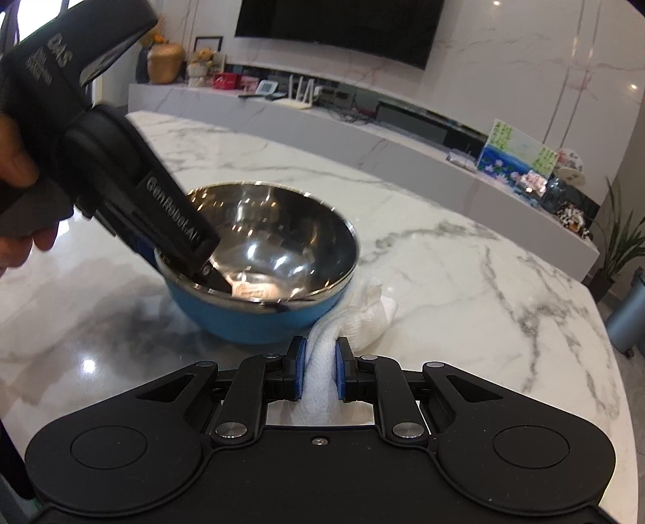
Q: what is distance of the surface at (x=532, y=331) to the camera
I need it in centimetres.
A: 27.4
Q: what is distance of the surface at (x=219, y=69) to the camera
I need it in centimetres.
A: 167.0
Q: what is distance of the surface at (x=184, y=110) to the camera
I need it in centimetres.
A: 166.3
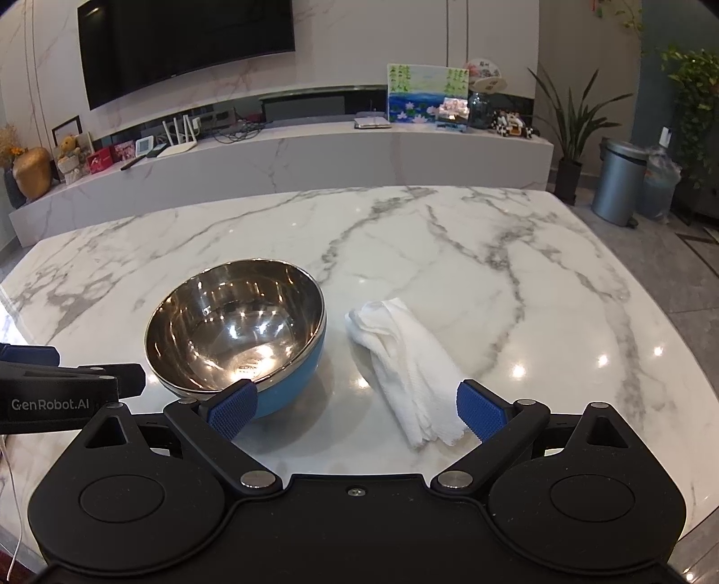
Q: what is distance of the surface at (x=408, y=175) to the camera
I need it in centimetres.
A: 139.0
Q: what is distance of the surface at (x=386, y=329) to the camera
I need it in centimetres.
A: 25.5
Q: what is distance of the surface at (x=120, y=120) to the camera
I need it in centimetres.
A: 131.1
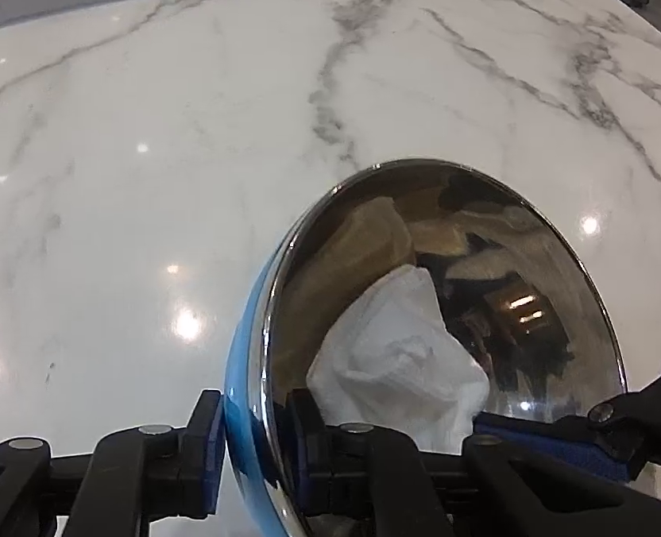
Q: what is distance of the surface at (x=411, y=526) to the camera
I need it in centimetres.
A: 7.2
Q: what is distance of the surface at (x=605, y=195) to the camera
I need it in centimetres.
A: 31.9
Q: what is distance of the surface at (x=358, y=333) to the camera
I need it in centimetres.
A: 16.2
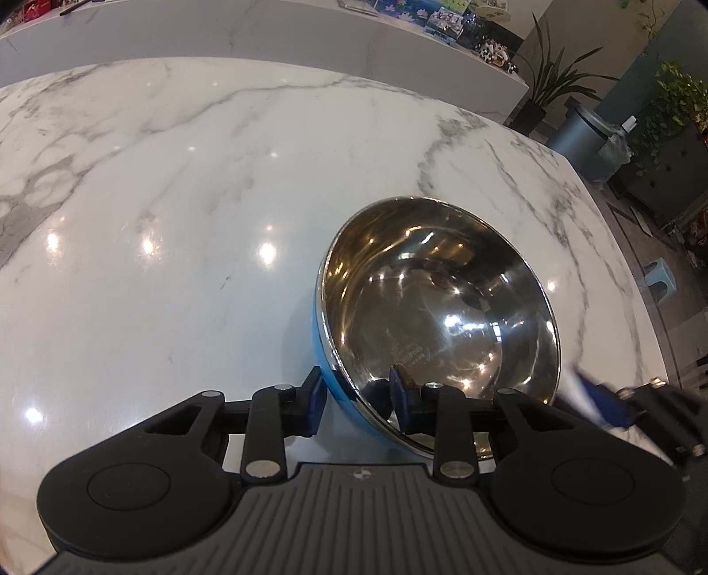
Q: what is distance of the surface at (x=541, y=168) to the camera
I need it in centimetres.
A: 43.0
Q: what is distance of the surface at (x=506, y=65) to the camera
I need it in centimetres.
A: 113.7
Q: what is distance of the surface at (x=609, y=321) to the camera
I need it in centimetres.
A: 31.1
